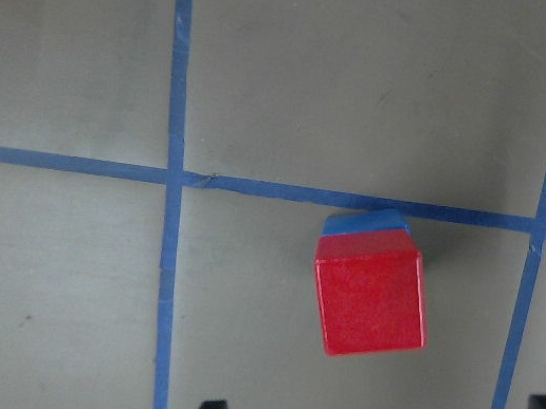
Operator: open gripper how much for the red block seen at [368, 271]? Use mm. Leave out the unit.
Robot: 48
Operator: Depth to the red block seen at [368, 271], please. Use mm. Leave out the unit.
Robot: 225
